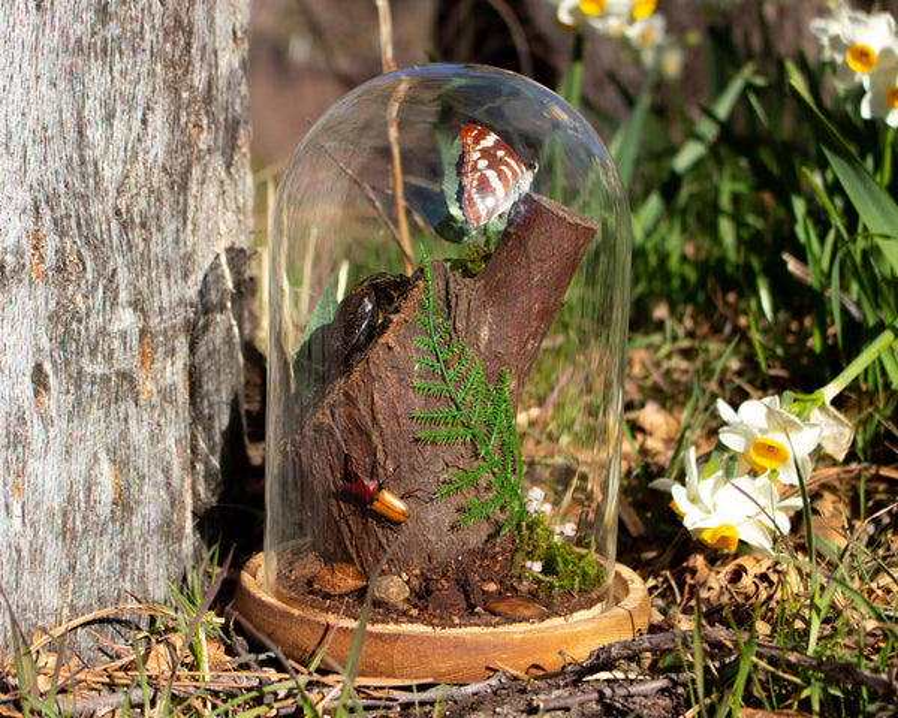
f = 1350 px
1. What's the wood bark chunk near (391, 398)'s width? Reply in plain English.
About 9 cm, judging by the image.
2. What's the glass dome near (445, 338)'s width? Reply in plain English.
About 16 cm, judging by the image.
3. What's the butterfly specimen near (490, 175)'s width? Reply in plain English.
About 3 cm, judging by the image.
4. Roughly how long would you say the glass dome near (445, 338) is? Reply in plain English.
Looks like 22 cm.
